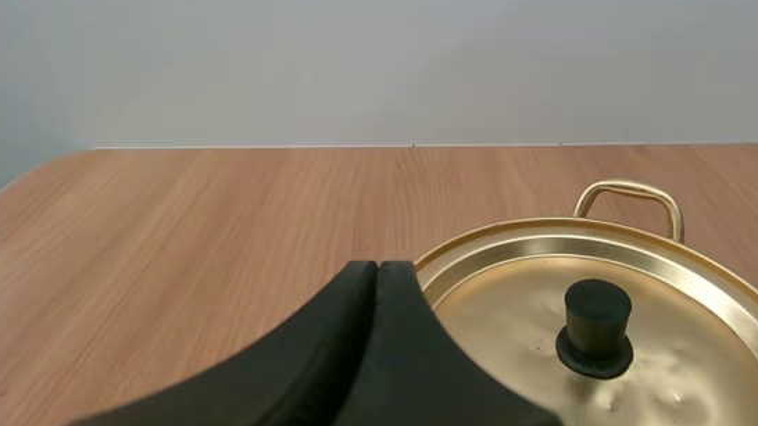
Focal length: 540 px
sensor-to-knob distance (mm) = 183
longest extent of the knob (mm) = 33
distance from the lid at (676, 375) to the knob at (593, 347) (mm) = 34
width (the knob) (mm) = 21
